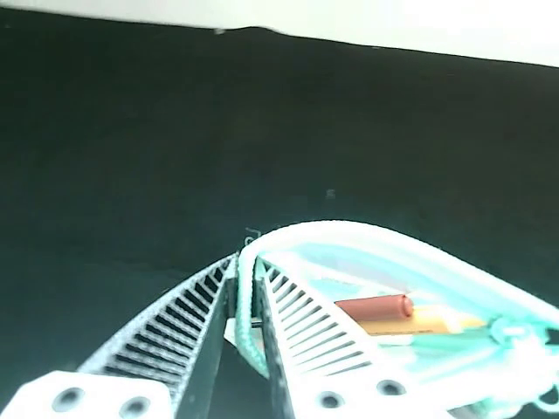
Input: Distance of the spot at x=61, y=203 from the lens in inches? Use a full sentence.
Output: From where the picture was taken, the spot at x=61, y=203 is about 12.0 in away.
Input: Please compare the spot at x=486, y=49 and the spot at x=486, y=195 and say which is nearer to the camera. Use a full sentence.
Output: Looking at the spot at x=486, y=49 and the spot at x=486, y=195, what sits nearer the lens is the spot at x=486, y=195.
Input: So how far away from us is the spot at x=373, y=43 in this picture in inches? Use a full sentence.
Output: By my estimate, the spot at x=373, y=43 is 13.6 in from the camera.
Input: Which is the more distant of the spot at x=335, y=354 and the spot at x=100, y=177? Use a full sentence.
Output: Given the spot at x=335, y=354 and the spot at x=100, y=177, the farther one from the lens is the spot at x=100, y=177.
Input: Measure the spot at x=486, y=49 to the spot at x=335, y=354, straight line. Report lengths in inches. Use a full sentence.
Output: The Euclidean distance from the spot at x=486, y=49 to the spot at x=335, y=354 measures 13.7 in.
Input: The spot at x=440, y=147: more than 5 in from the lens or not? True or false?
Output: True.
